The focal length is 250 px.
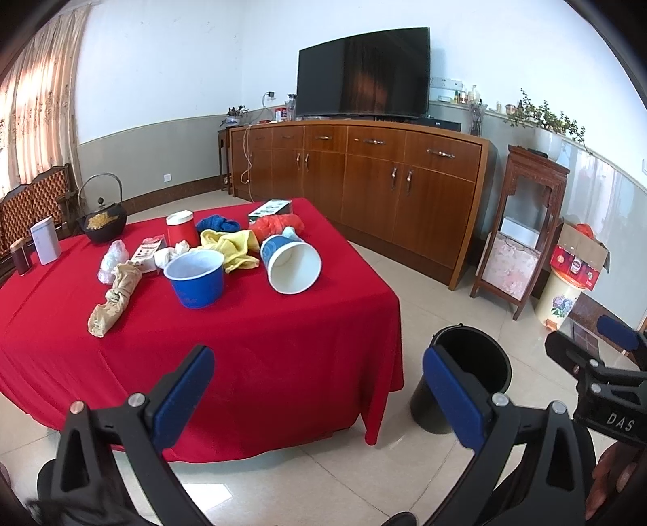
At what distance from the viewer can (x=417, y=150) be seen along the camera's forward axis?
101.7cm

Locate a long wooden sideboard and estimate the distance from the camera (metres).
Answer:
[364, 174], 1.298 metres

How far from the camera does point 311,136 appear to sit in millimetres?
1455

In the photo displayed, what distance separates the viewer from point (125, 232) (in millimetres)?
555

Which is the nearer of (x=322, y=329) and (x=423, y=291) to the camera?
(x=322, y=329)

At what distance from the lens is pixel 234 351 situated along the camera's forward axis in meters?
0.298

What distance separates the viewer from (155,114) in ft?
6.031

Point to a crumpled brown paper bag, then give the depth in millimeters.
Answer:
(115, 297), 277 millimeters

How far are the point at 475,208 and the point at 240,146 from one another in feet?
6.867

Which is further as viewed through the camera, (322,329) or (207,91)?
(207,91)

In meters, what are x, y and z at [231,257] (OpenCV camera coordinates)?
(-0.136, -0.030, 0.379)

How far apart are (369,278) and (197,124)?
2.948 m

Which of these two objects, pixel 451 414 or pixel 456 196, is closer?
pixel 451 414

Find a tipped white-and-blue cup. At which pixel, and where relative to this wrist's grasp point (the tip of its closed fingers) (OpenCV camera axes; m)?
(292,264), offset (-0.032, -0.051, 0.206)

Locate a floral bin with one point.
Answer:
[560,300]

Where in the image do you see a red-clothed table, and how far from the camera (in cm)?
[259, 340], 30.2 cm

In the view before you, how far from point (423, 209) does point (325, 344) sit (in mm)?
1039

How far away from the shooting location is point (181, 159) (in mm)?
2319

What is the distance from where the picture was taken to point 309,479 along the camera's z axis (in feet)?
1.480

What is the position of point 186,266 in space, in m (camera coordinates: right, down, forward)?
(-0.190, -0.014, 0.326)

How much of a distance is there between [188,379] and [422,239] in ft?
4.221

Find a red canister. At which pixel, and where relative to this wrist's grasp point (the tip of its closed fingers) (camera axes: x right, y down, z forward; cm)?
(181, 228), offset (-24.0, -12.0, 25.7)

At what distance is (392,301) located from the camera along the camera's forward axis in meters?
0.344
